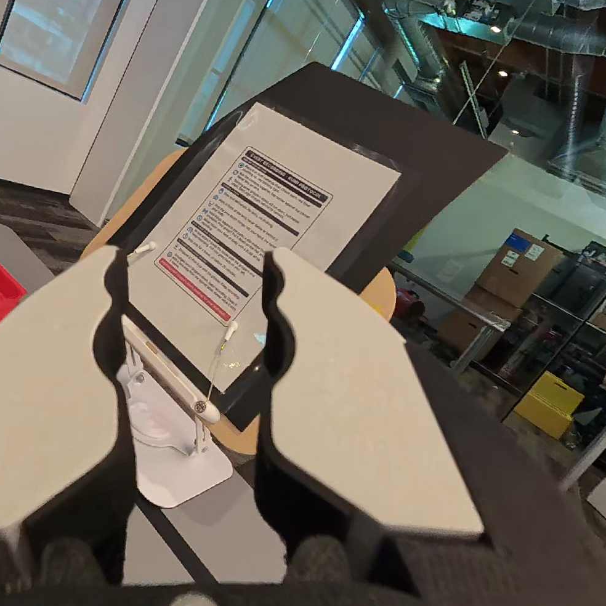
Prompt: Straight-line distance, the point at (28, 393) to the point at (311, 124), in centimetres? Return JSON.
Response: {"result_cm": 52.7}

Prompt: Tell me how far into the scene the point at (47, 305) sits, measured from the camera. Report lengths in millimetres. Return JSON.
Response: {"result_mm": 94}

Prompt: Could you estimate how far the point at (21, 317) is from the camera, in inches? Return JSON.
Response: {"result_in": 3.5}

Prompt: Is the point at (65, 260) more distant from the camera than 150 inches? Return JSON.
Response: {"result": false}

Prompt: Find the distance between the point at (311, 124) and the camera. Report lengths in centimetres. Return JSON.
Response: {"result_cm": 55.4}

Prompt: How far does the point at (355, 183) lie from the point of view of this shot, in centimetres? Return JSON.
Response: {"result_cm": 52.6}

